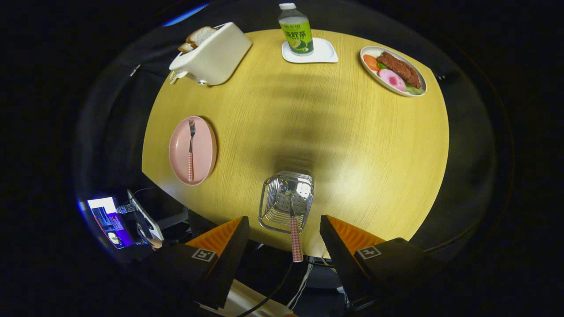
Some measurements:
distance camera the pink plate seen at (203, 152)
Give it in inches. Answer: 13.4 inches.
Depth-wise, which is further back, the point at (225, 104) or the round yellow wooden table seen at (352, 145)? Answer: The point at (225, 104).
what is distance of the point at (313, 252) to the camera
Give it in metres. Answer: 0.294 metres.
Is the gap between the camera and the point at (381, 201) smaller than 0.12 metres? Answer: No.
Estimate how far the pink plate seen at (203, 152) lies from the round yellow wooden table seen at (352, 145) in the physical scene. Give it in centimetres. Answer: 36.3 centimetres.
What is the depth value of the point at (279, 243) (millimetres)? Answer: 322 millimetres.
